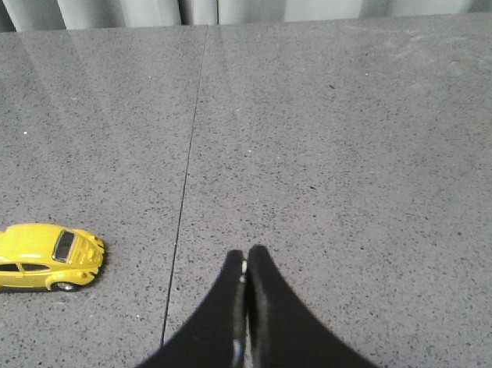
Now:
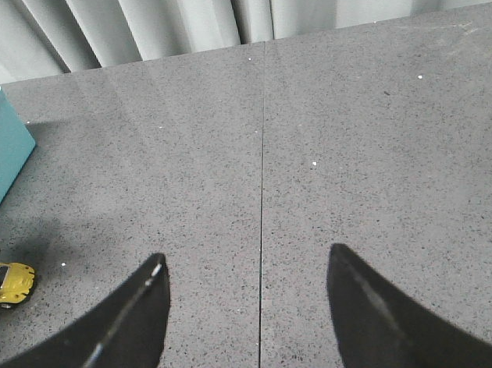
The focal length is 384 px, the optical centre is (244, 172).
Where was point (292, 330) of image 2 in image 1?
hidden
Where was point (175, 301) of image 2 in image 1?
[57, 302]
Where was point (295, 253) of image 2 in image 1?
[217, 249]
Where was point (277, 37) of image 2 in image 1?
[221, 23]
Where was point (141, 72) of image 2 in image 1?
[62, 41]
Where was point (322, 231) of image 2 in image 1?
[252, 224]
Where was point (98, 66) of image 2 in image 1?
[13, 30]
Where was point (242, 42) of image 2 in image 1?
[183, 23]
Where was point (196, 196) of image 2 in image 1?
[105, 177]
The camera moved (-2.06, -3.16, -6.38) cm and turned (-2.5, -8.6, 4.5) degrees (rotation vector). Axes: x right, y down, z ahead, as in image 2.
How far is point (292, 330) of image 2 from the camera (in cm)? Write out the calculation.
Same point in image 1: hidden, so can't triangulate
Estimated depth: about 33.6 cm
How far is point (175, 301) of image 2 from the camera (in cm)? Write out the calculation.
Same point in image 1: (57, 302)
Lens distortion: small
Without the rotation = (57, 302) rotated by (2.5, 8.6, -4.5) degrees = (135, 288)
Shift in x = 135 - 175 = -40 px
Pixels from centre = 135 - 244 = -109 px
Depth = (focal length * move right - pixels from centre * move ahead) / shift = (384 * (-2.06) - (-109) * (-6.38)) / (-40) = (-791.04 - 695.42) / (-40) = -1486.46 / (-40) = 37.2 cm
